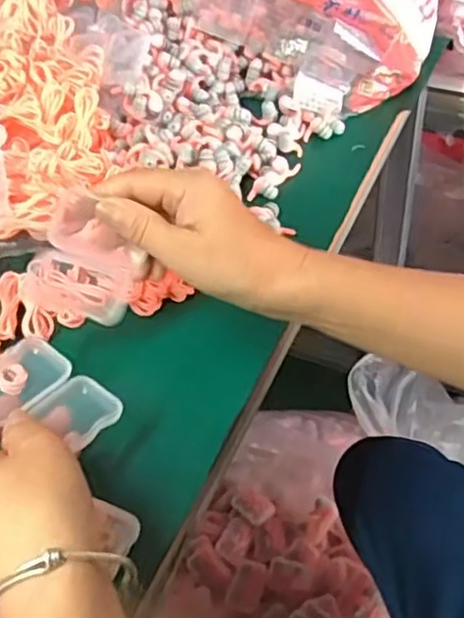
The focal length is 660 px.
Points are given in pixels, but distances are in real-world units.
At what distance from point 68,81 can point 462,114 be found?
45.1 centimetres

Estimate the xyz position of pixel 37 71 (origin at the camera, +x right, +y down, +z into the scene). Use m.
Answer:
(-0.154, -0.191, 0.539)

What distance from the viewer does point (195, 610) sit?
0.759 m

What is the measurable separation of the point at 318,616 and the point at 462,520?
224mm

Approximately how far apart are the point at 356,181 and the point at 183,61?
189 millimetres

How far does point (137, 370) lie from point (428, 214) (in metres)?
0.948

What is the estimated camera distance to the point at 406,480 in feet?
2.022

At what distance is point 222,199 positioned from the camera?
1.191 feet

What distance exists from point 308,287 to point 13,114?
282 mm

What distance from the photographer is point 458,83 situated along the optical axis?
2.375ft

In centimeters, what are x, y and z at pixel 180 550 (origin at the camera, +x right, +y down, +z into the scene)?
(-2.6, 13.0, 36.9)

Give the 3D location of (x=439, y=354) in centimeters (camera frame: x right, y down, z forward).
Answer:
(12.0, 2.6, 37.3)

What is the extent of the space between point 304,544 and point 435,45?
1.899ft

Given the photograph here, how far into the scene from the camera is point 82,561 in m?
0.263

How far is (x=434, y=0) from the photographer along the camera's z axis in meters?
0.598

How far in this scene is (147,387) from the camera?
0.447m

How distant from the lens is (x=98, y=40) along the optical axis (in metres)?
0.580

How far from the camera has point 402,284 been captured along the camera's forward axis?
0.372m
